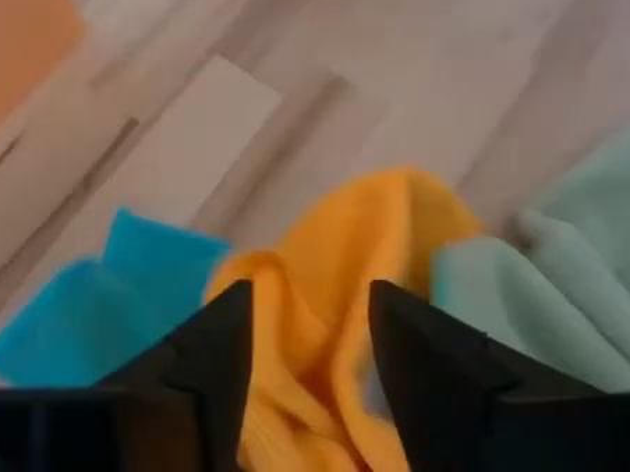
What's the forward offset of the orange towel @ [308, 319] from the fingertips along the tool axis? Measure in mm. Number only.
47

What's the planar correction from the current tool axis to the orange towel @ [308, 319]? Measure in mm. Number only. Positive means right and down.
1, 33

